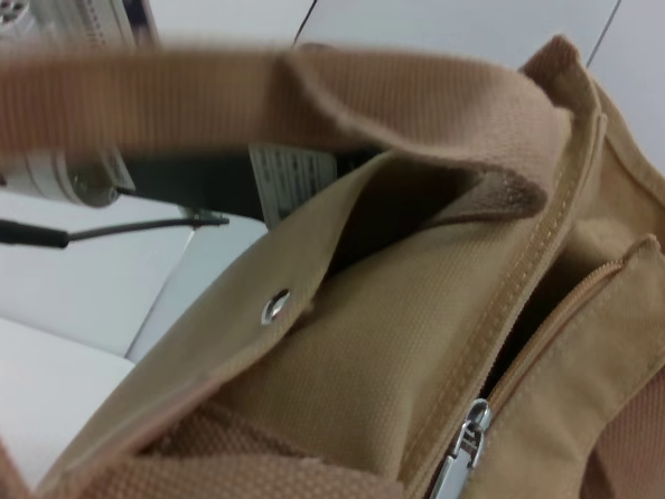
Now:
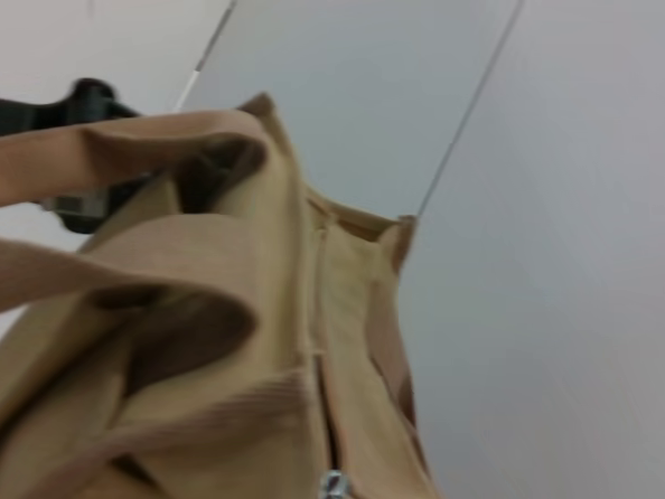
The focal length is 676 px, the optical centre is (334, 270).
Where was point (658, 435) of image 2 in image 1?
out of view
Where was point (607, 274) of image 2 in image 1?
out of view
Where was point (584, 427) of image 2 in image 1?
out of view
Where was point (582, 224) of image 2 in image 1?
out of view
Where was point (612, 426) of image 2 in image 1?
out of view
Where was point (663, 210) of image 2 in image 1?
out of view
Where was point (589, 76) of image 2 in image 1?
out of view
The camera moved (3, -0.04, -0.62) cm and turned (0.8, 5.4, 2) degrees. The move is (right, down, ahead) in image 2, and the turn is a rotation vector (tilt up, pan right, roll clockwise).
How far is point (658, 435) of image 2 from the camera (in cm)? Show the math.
Same point in image 1: out of view, so can't triangulate
Depth ~ 48.5 cm
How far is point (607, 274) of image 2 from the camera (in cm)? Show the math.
Same point in image 1: out of view, so can't triangulate
Depth ~ 53.9 cm
